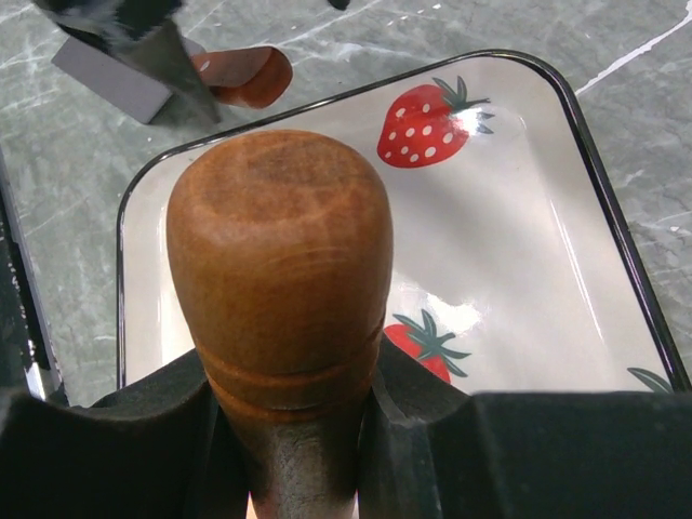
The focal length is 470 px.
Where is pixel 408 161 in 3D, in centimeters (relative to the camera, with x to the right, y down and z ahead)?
(3.4, -5.4, 26.2)

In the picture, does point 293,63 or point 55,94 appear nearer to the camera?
point 293,63

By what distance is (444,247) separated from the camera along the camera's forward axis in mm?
243

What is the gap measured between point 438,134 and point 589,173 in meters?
0.079

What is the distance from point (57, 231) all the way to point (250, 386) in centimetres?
31.9

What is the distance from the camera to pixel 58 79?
36.6 cm

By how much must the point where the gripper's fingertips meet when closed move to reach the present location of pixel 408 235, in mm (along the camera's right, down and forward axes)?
(45, -31, 101)

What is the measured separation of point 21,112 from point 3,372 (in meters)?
0.212

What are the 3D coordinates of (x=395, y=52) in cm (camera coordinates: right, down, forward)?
(3.0, -12.8, 28.9)

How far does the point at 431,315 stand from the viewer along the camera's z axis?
0.772 ft

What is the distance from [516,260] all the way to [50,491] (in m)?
0.220

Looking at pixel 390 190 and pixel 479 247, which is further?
pixel 390 190

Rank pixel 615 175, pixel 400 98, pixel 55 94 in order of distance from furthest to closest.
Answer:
1. pixel 55 94
2. pixel 400 98
3. pixel 615 175

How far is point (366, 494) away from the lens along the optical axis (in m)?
0.105

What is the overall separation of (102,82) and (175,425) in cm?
36.4

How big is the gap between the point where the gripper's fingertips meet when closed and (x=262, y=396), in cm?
8.0

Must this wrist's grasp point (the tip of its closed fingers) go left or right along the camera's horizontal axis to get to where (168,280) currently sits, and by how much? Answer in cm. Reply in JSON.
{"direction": "left", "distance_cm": 9.5}

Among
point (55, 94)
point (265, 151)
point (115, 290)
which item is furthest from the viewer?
point (55, 94)

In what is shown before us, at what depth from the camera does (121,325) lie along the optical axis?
27.1cm

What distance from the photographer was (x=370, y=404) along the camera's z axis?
0.090 meters

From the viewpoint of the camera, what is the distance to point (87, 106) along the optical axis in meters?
0.349

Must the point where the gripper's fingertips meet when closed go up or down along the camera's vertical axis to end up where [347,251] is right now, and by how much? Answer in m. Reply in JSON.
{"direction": "up", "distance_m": 0.019}

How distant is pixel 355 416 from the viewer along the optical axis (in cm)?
8.5

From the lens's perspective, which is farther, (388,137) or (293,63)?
(293,63)

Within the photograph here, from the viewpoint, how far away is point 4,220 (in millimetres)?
337

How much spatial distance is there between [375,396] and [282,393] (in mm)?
23

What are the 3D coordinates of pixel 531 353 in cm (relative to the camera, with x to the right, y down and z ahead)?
(8.5, 4.3, 21.9)
